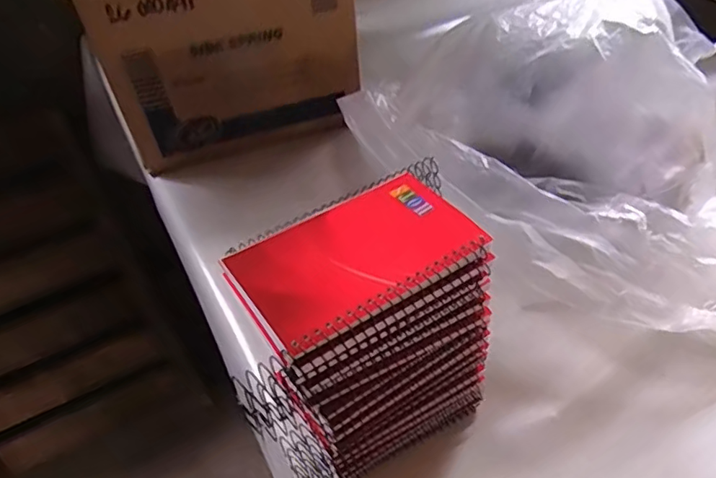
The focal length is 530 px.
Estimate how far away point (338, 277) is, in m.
0.292
